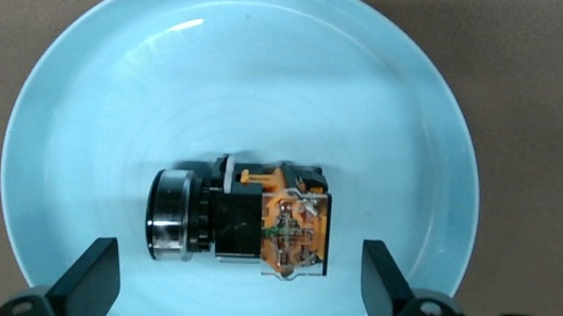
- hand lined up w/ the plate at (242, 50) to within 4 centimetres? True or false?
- false
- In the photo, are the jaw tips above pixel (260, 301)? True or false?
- true
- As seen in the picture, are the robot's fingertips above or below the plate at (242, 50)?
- below
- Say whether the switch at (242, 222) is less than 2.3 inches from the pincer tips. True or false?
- true
